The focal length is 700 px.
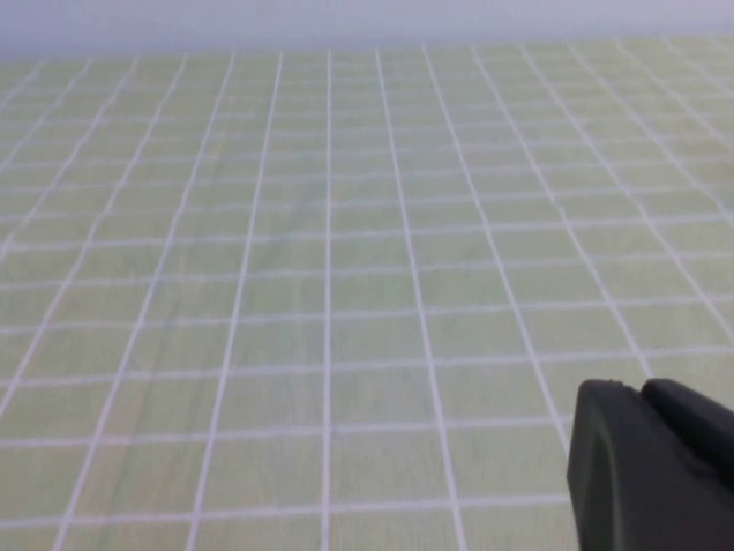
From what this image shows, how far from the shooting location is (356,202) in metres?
0.45

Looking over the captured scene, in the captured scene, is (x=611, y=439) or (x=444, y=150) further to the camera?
(x=444, y=150)

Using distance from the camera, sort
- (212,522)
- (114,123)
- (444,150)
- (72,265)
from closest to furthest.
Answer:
(212,522) → (72,265) → (444,150) → (114,123)

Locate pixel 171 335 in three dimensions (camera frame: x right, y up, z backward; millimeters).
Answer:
(-96, -30, -343)

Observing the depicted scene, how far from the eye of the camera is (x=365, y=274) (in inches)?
15.09

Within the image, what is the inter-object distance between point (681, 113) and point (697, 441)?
52.7 cm

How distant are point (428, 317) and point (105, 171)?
27.2cm

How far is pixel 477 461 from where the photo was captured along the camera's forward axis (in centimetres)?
27.5

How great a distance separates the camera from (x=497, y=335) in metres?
0.34

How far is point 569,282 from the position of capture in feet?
1.22

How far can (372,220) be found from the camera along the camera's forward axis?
431 mm

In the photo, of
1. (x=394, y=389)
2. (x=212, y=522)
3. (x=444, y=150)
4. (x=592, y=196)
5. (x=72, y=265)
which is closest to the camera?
(x=212, y=522)

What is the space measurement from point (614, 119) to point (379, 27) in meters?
0.27

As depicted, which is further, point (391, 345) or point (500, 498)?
point (391, 345)

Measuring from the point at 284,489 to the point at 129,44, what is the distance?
564 millimetres

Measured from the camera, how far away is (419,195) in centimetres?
45.5

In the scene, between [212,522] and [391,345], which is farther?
[391,345]

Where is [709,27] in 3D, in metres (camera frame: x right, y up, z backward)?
(0.347, 0.252, -0.724)

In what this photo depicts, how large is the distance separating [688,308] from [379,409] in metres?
0.17

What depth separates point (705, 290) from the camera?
1.193 feet

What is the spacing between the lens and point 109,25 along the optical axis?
2.240ft

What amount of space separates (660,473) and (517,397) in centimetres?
22.4

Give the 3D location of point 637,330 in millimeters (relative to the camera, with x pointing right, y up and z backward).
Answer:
(130, -27, -339)
